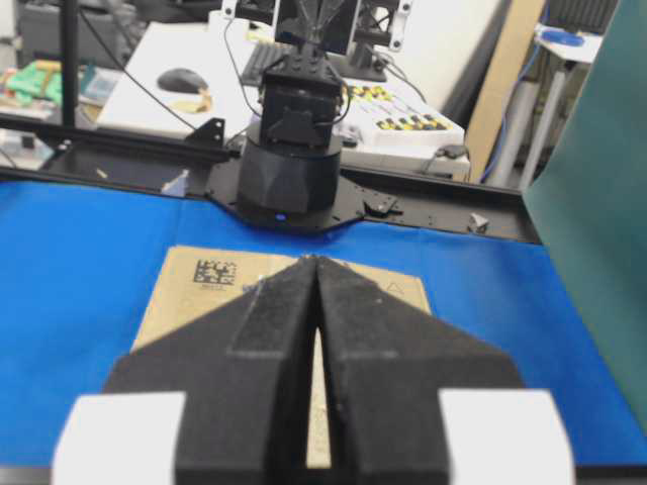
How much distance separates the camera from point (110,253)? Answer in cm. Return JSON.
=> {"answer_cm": 68.7}
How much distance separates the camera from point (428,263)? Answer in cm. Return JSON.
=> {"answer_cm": 76.6}
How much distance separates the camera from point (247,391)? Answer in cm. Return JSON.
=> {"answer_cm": 7.3}
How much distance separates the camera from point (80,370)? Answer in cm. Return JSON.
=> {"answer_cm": 53.4}
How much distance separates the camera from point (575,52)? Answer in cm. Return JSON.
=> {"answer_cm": 223.3}
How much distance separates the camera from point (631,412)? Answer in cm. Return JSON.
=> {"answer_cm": 59.1}
